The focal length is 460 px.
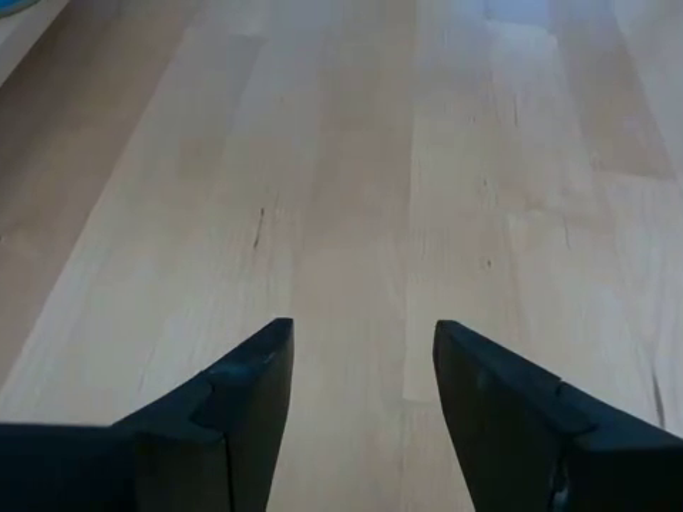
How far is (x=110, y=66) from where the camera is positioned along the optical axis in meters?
0.25

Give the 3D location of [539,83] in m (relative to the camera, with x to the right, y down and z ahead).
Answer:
(0.118, -0.103, 0.280)

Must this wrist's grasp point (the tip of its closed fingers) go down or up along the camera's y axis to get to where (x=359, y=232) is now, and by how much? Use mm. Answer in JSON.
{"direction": "up", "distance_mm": 31}

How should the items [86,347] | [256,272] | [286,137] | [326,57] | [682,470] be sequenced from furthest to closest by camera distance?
[326,57]
[286,137]
[256,272]
[86,347]
[682,470]

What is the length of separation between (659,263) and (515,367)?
0.18m

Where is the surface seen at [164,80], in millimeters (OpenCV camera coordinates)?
(-98, -97, 249)

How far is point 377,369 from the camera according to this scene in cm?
17.4

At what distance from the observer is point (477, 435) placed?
0.09 metres

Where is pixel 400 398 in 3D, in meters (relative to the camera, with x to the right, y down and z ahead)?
(0.021, 0.052, 0.169)

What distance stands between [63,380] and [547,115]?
26.9 centimetres

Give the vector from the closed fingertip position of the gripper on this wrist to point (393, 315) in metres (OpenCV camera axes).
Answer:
(0.016, 0.004, 0.078)

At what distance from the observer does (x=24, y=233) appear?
0.619 ft

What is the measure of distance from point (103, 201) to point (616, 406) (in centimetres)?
22.7

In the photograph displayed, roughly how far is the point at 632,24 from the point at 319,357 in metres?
0.33

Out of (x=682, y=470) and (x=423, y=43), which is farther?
(x=423, y=43)

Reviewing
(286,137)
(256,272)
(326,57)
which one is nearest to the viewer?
(256,272)

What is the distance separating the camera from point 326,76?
264mm

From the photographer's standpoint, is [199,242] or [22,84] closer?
[199,242]

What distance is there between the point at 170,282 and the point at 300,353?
0.200 ft

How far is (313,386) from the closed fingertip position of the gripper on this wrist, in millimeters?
66

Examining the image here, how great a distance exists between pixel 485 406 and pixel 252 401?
4.1cm

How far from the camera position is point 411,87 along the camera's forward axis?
10.47 inches

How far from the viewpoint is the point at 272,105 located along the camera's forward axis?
24.6cm

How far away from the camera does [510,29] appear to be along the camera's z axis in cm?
31.0

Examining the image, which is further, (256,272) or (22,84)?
(22,84)

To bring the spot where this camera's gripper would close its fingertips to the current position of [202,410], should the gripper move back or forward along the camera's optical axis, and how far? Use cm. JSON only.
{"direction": "back", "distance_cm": 4.8}

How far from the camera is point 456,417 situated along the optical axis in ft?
0.31
